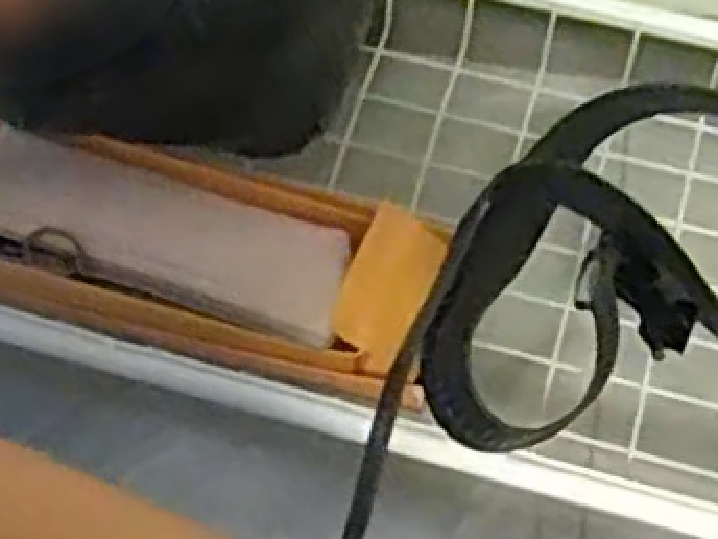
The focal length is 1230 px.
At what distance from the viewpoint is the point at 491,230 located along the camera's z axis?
677 millimetres

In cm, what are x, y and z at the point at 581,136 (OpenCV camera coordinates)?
(13.1, -7.8, 72.9)

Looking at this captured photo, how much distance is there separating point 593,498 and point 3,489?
1.123 feet

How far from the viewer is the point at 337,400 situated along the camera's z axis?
0.623 m

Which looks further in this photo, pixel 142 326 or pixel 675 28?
pixel 675 28

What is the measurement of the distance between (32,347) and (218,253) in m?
0.110

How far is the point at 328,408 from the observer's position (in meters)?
0.622

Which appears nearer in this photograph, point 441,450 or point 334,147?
point 441,450

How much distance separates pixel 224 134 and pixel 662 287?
0.836 feet

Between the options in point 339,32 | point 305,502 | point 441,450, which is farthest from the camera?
point 305,502

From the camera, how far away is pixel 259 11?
63.5 centimetres

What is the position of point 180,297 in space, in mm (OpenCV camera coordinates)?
(-90, 14, 623)

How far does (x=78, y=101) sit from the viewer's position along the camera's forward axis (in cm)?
64.2

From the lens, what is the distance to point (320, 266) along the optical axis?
64.0 centimetres

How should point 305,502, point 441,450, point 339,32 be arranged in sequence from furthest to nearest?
point 305,502 → point 339,32 → point 441,450

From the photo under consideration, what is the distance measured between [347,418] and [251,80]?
19.2 cm

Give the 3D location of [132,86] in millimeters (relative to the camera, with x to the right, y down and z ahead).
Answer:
(-118, -95, 646)

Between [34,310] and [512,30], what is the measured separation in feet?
1.273

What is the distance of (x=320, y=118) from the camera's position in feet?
2.339

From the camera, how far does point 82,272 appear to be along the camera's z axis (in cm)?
62.1

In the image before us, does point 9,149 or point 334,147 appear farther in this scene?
point 334,147

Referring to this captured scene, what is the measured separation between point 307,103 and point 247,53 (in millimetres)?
59

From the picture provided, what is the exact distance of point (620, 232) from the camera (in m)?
0.691
